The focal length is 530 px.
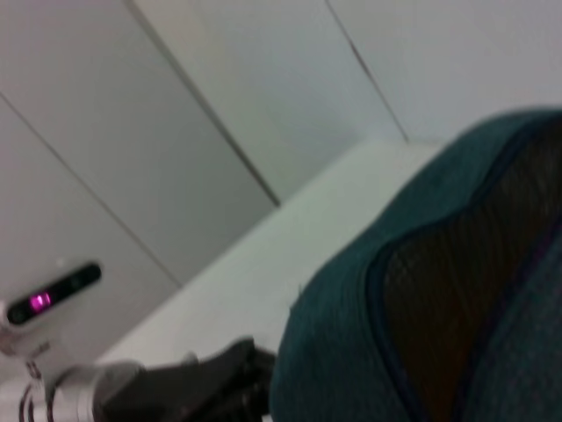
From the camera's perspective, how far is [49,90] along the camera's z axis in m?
1.244

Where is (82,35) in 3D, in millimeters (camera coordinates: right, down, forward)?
(-467, -405, 1230)

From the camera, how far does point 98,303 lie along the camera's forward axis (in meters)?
1.437

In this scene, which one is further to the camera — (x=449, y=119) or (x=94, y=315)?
(x=94, y=315)

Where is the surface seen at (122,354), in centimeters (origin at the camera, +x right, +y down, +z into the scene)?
(-19.3, 16.7, 62.9)

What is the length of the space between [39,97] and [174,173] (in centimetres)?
35.5

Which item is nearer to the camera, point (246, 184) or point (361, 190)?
point (361, 190)

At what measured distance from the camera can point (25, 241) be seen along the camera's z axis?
52.61 inches

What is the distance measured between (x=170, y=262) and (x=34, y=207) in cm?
36.5

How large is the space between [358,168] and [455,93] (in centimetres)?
17.7

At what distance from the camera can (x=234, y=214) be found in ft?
4.826

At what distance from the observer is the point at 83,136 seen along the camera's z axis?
4.249ft

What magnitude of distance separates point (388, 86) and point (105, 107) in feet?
2.832

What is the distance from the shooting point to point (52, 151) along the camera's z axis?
1.283 meters

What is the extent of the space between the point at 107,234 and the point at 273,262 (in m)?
0.895

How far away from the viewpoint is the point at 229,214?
4.815 feet

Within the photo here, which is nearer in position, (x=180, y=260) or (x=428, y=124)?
(x=428, y=124)

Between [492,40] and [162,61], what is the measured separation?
0.988 meters

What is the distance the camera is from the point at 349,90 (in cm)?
71.2

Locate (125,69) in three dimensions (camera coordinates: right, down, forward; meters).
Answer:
(-0.386, -0.340, 1.277)

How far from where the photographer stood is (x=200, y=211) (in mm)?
1440
